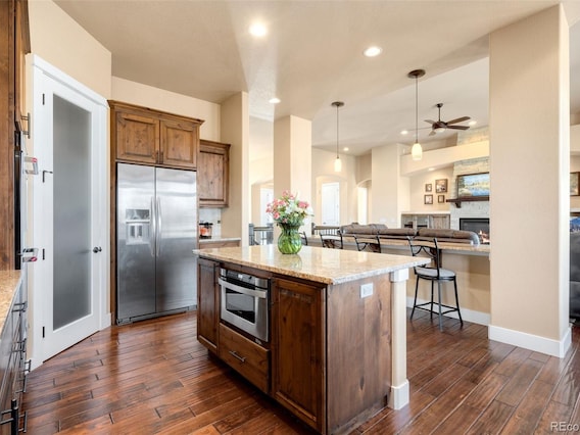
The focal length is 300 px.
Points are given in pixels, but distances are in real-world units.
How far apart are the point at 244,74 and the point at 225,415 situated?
12.3 feet

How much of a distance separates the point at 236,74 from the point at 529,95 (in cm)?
323

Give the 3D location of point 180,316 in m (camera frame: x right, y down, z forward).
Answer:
(-1.41, 1.27, 3.91)

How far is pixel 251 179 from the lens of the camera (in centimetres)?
1137

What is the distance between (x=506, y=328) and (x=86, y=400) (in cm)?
362

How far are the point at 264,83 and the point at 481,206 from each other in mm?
6210

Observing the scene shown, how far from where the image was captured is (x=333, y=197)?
10.7m

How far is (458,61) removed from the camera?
12.1ft

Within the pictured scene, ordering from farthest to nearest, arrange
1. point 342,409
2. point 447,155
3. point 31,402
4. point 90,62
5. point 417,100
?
point 447,155
point 417,100
point 90,62
point 31,402
point 342,409

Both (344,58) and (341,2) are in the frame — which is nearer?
(341,2)

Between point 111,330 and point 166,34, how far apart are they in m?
3.22

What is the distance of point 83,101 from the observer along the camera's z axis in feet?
10.2

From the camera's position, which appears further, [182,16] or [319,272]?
[182,16]

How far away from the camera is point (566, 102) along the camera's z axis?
2.82 meters

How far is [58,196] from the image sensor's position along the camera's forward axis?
112 inches

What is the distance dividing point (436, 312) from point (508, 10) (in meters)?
3.19

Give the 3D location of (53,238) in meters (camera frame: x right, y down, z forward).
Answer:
(-2.14, 0.19, 2.76)

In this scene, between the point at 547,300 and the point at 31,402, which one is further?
the point at 547,300

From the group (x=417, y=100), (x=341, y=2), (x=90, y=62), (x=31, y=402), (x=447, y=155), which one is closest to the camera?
(x=31, y=402)

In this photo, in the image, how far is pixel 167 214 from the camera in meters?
3.87

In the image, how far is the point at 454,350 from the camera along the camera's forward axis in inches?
111

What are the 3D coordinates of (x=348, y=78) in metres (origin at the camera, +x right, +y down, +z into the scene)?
(0.79, -1.88, 4.11)

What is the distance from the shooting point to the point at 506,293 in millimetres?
2969
